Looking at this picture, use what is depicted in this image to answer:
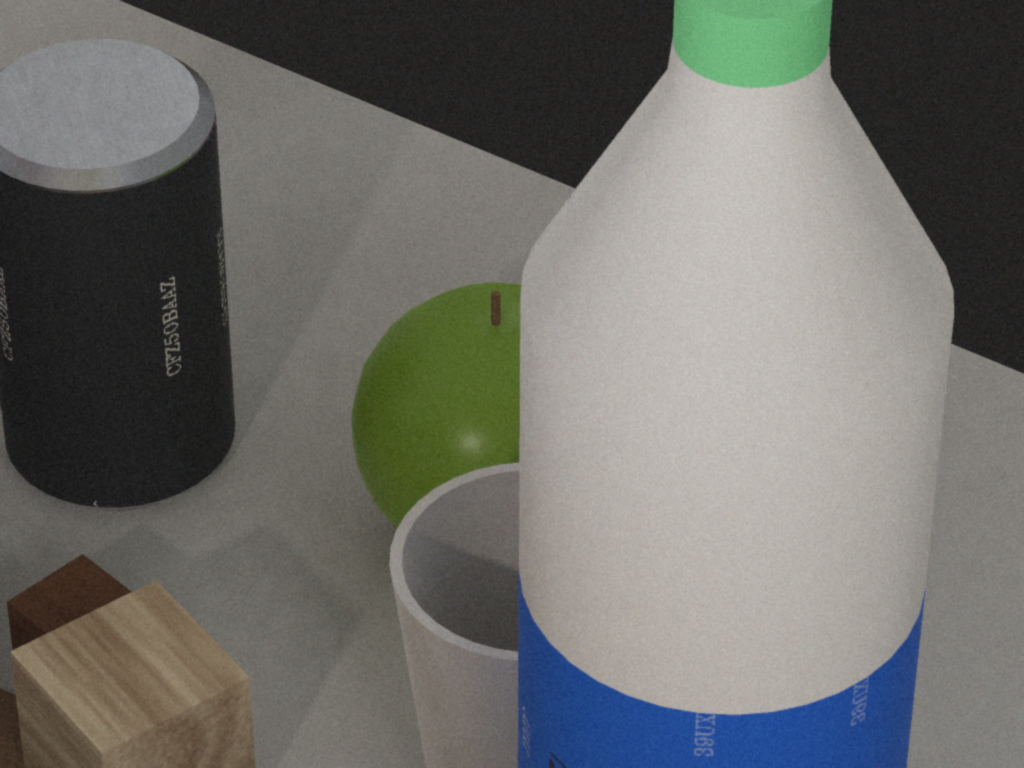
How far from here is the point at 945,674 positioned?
0.997 m

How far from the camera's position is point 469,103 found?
2.392 m

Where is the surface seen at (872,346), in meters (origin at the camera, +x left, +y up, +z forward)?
(-0.070, 0.007, 0.722)

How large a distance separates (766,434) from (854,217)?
0.045m

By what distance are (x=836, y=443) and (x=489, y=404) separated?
0.869ft

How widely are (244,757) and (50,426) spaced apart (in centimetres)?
12.7

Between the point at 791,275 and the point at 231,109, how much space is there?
19.74 inches

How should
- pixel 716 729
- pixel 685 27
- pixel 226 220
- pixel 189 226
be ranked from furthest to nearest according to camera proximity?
1. pixel 226 220
2. pixel 189 226
3. pixel 716 729
4. pixel 685 27

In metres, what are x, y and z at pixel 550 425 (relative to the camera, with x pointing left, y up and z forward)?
(-0.008, -0.008, 0.745)

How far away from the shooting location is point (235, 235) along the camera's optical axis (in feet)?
3.734

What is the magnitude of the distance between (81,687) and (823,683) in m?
0.236

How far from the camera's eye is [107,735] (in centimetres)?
91.6

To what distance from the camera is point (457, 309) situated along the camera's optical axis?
1.000m

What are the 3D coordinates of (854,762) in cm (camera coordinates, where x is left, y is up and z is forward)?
(-7.3, -8.1, 79.2)

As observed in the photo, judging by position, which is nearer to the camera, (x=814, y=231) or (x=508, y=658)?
(x=814, y=231)

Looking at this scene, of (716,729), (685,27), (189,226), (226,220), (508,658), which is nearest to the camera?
(685,27)

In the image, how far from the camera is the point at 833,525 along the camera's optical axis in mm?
739

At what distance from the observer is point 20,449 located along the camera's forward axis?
104.0 cm

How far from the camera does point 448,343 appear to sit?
990 millimetres

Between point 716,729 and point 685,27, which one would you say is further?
point 716,729

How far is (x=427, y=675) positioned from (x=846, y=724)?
5.68 inches

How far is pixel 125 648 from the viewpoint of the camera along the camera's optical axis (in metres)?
0.939

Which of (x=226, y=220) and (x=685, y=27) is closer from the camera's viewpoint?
(x=685, y=27)
